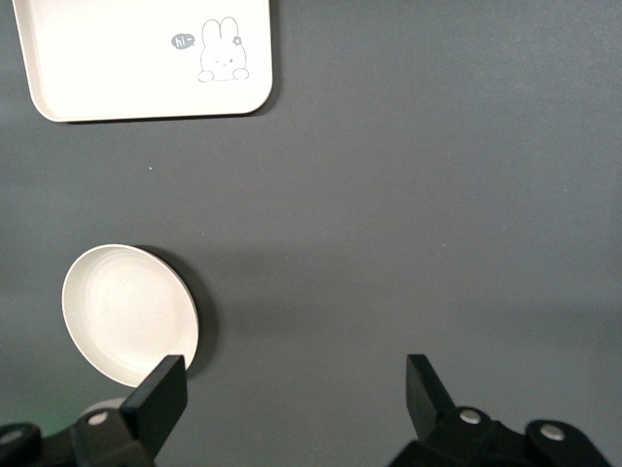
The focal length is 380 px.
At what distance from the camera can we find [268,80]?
15.65 inches

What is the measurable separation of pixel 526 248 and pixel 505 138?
115mm

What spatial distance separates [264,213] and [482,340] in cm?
28.4

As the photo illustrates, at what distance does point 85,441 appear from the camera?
3.87 inches

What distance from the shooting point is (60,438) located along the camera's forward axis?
0.107 m

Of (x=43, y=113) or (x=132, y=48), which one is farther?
(x=43, y=113)

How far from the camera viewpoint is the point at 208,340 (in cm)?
49.2

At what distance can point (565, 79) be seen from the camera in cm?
34.5

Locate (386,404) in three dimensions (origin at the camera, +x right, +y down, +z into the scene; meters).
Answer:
(0.089, 0.208, 0.461)

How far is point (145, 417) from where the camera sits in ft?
0.389

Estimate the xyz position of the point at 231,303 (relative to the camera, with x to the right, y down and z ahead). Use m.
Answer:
(-0.103, 0.085, 0.472)

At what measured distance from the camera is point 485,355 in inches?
16.58

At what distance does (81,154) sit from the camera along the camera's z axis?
18.39 inches

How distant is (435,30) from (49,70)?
0.444 m

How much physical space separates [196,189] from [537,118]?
1.211 feet

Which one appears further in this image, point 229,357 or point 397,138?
point 229,357

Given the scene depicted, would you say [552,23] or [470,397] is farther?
[470,397]
